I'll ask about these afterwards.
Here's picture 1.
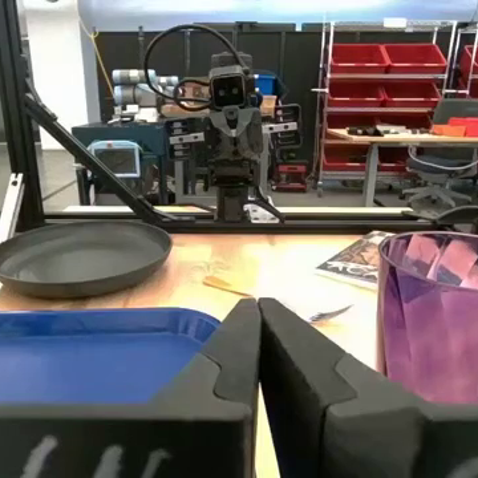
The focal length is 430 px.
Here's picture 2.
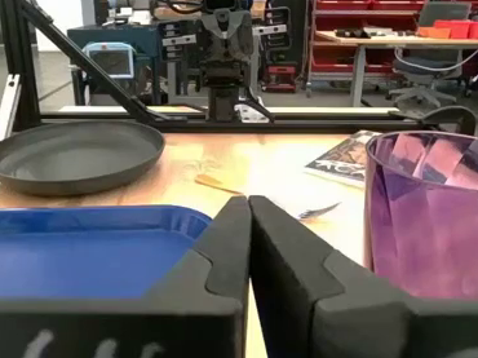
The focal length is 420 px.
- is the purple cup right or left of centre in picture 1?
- Right.
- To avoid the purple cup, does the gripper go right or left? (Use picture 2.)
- Left.
